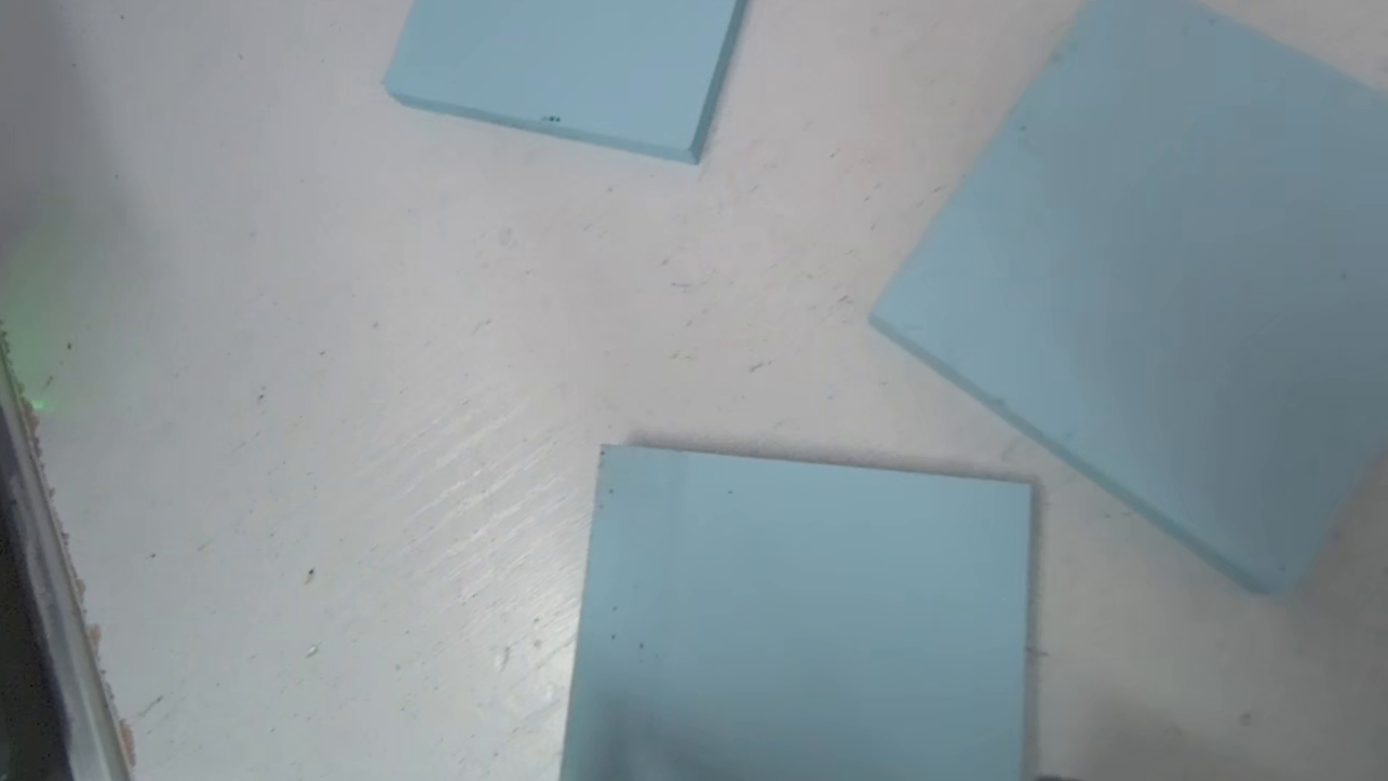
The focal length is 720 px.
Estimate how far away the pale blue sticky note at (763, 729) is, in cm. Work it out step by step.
True size ≈ 7.9 cm
Edge pixels: (568, 713), (1034, 753)
Size in the image = √((1034 - 568)² + (753 - 713)²) = 468 px
Depth = focal length × true size / size in the image = 720 × 7.9 / 468 = 12.2 cm
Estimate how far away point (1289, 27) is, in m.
0.133
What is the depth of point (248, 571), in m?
0.157
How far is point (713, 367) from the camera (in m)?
0.144
